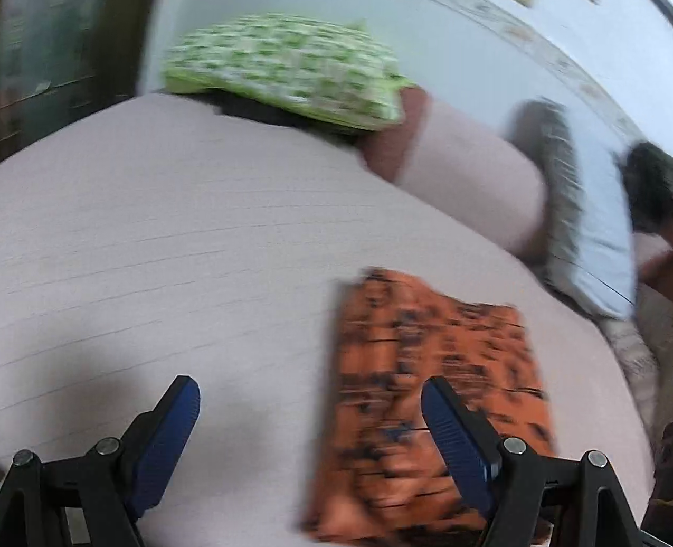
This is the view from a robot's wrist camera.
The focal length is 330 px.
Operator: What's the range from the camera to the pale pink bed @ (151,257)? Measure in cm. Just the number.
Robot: 31.0
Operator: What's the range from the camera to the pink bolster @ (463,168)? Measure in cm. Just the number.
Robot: 62.9
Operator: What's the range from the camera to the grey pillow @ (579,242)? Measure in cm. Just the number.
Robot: 54.5
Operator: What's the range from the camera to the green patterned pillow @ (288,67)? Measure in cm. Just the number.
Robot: 56.1
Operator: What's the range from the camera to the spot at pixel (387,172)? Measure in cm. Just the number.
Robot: 67.8
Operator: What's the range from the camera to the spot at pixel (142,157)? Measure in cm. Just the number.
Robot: 42.9
